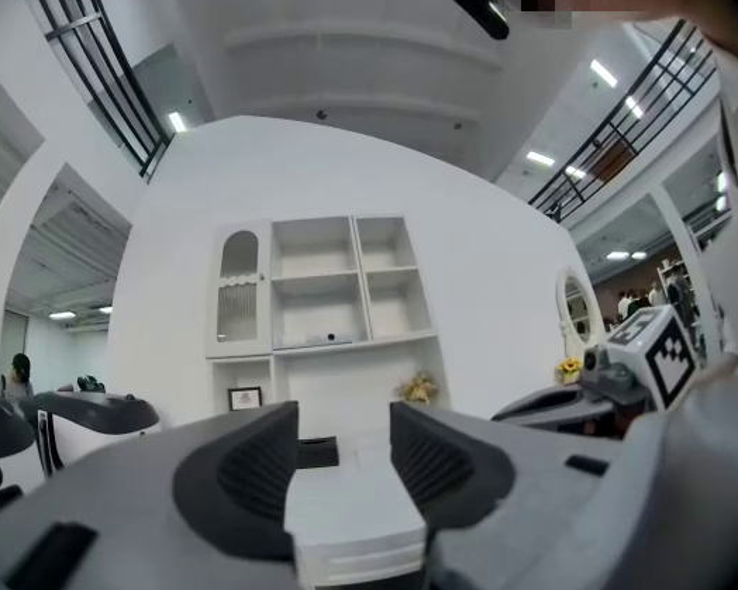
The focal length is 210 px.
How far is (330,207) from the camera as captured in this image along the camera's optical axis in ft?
4.46

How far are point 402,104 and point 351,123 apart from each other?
1.17 meters

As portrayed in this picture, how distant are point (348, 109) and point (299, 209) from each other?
394.8cm

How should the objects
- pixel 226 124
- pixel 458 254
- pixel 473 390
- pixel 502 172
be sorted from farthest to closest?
pixel 502 172 > pixel 226 124 > pixel 458 254 > pixel 473 390

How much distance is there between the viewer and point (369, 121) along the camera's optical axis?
3881 millimetres

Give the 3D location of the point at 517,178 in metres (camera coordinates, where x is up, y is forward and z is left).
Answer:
(3.534, 5.382, -4.552)

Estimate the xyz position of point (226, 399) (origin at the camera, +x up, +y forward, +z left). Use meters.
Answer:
(-0.466, 0.765, 0.627)

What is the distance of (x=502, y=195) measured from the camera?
5.726 feet

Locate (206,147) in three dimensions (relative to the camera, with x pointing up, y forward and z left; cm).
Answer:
(143.9, 146.0, 151.8)

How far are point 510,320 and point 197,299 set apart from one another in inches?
76.60

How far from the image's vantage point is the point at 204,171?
53.22 inches

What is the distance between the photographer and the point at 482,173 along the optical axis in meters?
5.16

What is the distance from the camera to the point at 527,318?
130.9 cm

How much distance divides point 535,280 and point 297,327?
5.692 feet

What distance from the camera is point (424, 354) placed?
3.333ft

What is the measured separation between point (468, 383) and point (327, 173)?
1.71 meters

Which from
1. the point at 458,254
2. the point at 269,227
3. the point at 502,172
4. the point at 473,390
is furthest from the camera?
the point at 502,172

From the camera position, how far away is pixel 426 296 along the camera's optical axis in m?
0.95

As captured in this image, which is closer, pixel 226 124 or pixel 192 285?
pixel 192 285

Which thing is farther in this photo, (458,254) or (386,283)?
(458,254)

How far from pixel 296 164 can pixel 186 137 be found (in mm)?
1516

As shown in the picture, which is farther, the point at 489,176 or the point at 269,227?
the point at 489,176

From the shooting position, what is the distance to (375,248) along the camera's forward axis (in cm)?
129.2
